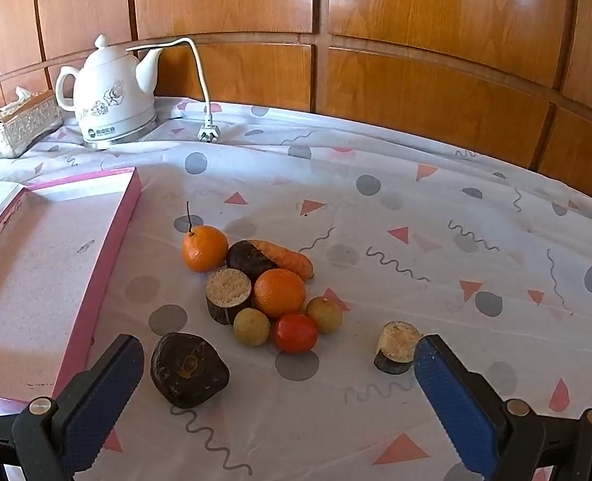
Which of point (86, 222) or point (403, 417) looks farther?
point (86, 222)

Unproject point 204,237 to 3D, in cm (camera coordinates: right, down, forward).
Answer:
(-7.6, -0.2, 26.3)

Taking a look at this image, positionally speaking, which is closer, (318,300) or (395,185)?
(318,300)

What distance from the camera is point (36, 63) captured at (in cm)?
61.2

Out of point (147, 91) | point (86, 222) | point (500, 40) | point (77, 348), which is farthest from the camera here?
point (147, 91)

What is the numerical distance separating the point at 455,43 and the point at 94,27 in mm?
718

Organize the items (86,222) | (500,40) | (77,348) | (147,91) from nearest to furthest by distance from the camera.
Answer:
(77,348) → (86,222) → (500,40) → (147,91)

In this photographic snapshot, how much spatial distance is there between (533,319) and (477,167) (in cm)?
27.6

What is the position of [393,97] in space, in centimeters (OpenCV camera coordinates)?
(15.4, -22.0, 45.9)

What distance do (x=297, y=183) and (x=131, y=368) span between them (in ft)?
1.080

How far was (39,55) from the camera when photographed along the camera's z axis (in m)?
0.592

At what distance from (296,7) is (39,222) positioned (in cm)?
47.6

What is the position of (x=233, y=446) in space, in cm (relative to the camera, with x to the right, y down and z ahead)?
(-3.6, 12.4, 16.8)

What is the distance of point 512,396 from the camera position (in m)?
0.194

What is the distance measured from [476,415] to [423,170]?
360 mm

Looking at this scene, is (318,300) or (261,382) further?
(318,300)

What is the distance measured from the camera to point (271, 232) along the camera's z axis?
327 mm

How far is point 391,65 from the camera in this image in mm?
430

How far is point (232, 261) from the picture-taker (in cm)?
26.5

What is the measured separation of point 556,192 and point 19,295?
2.401ft

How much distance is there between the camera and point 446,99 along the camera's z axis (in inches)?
16.98

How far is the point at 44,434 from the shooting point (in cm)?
4.9

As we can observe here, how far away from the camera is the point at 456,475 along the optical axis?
0.150 metres
